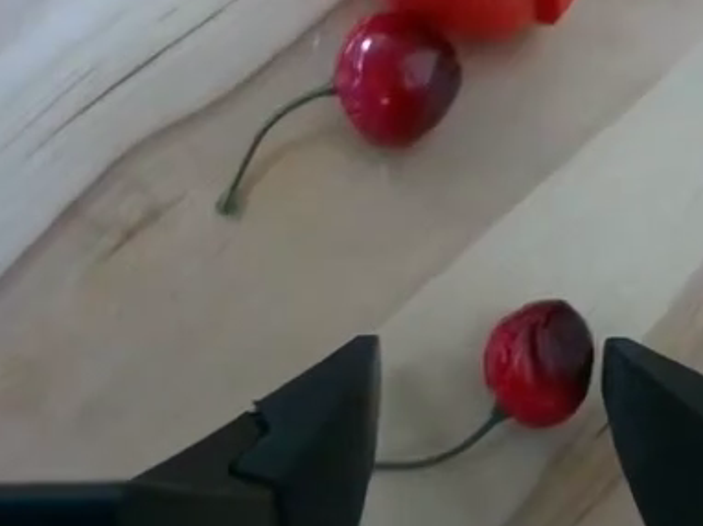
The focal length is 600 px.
What's the actual width across the small red cherry at [538, 352], in centimeters? Leave out the unit. 2.0
Give the depth of the small red cherry at [538, 352] relative to the camera. Measure in centimeters. Leave out the unit. 10.3
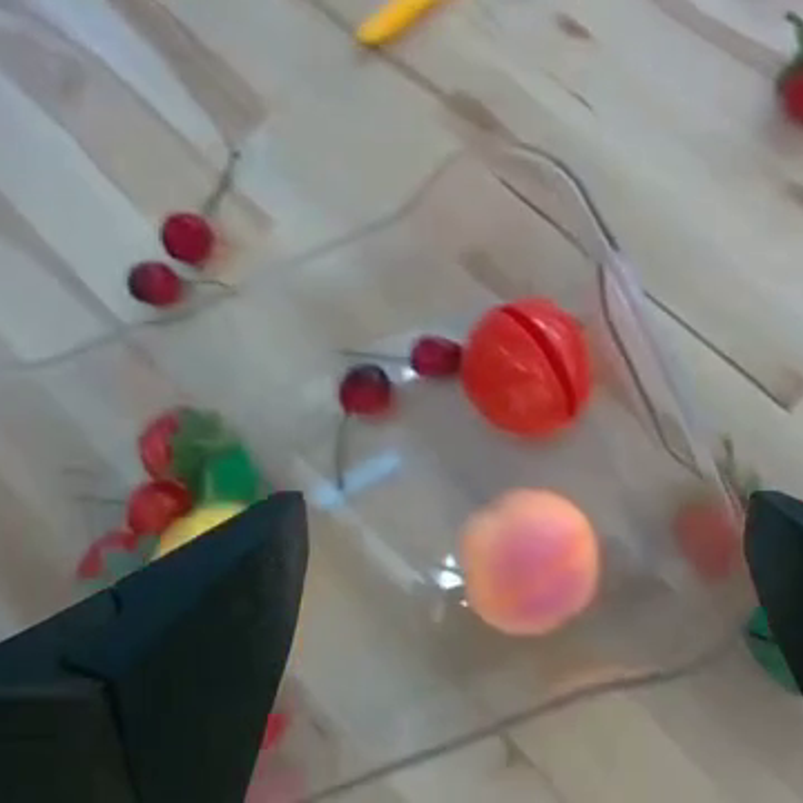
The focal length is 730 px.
What's the actual width across the pale peach at [529, 536], in centimeters? Leave out the unit. 5.0
Give the depth of the pale peach at [529, 536] relative to the camera. Measure in centimeters. Leave out the unit. 26.2
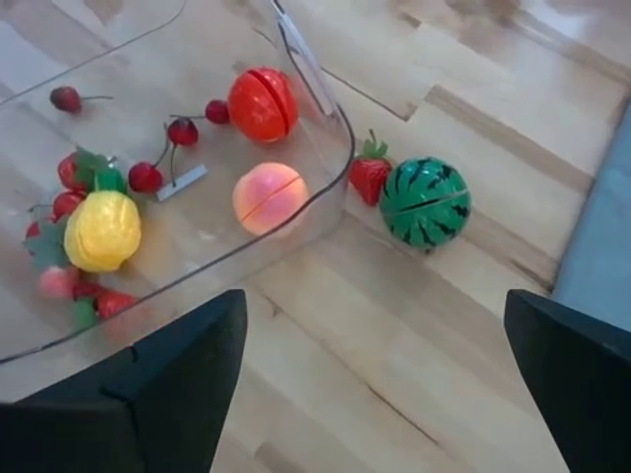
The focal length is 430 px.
What's the actual width across the dark green watermelon ball at [423, 202], in centimeters? Leave out the unit. 5.7
Give the depth of the dark green watermelon ball at [423, 202] relative to the camera. Measure in centimeters. Leave out the unit. 27.0
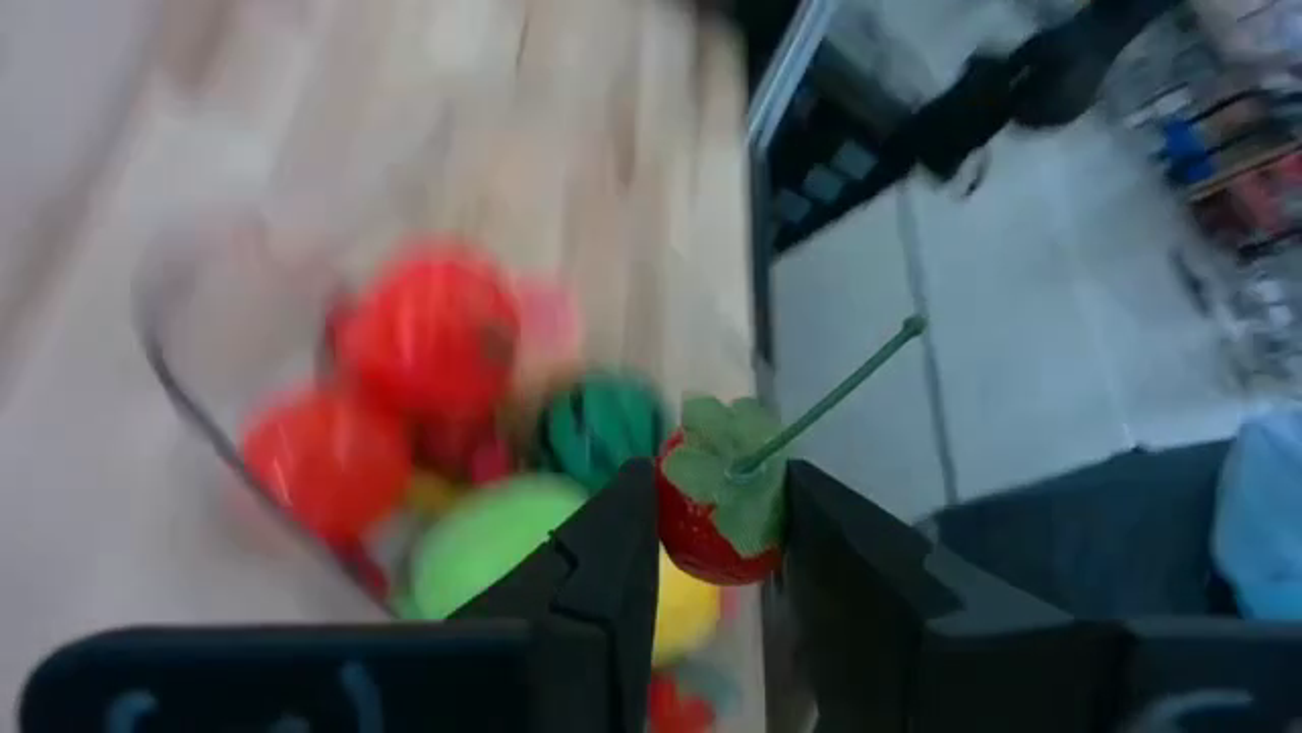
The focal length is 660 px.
What's the actual width across the orange toy fruit at [328, 455], in centimeters? Leave out the unit. 4.9
Give the depth of the larger strawberry at [721, 467] relative to the camera. Measure in centimeters. Leave out the unit. 10.1
